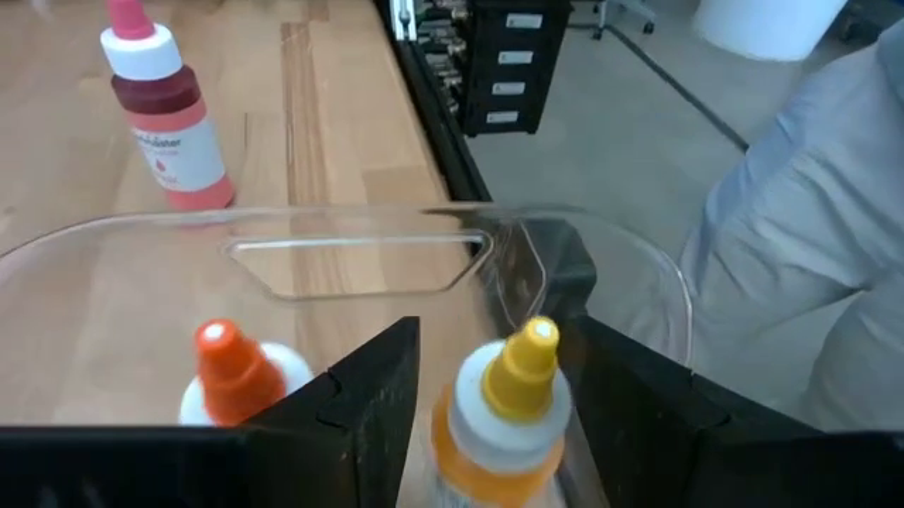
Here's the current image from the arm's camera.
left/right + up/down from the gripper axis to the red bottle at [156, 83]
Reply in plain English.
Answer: It needs 15cm to the left and 6cm up.
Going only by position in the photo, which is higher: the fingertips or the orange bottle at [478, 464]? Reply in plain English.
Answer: In the photo, the fingertips appear higher than the orange bottle at [478, 464].
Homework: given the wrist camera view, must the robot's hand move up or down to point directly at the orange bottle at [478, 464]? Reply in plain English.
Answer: Should be down.
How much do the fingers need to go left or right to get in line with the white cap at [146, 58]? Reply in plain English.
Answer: 15cm to the left, approximately.
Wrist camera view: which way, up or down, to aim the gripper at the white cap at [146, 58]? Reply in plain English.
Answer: Up, toward the white cap at [146, 58].
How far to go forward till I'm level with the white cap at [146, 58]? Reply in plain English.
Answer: 12cm in the pointing direction.
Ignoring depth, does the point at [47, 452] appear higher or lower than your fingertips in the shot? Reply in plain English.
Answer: The point at [47, 452] is lower in the shot.
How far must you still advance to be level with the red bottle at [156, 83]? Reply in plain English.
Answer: Approximately 12cm.
